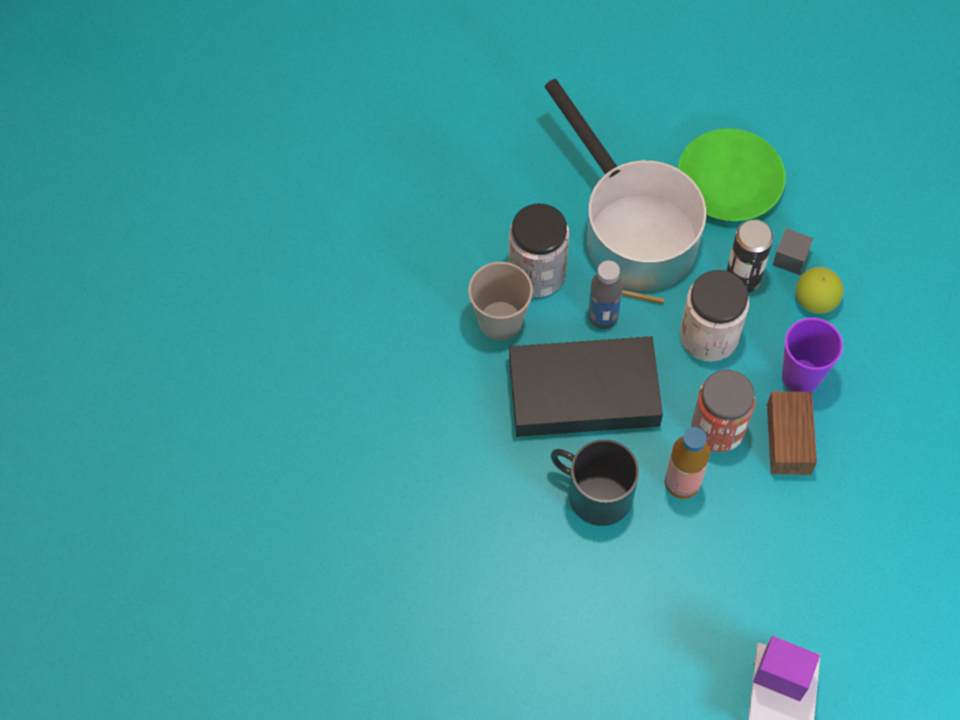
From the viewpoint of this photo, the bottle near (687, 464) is 7.4 ft away.
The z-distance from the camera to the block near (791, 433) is 7.7 ft.
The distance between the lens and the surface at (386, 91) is 8.7 ft.
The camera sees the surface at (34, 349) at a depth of 8.1 ft.
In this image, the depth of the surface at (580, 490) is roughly 7.4 ft.
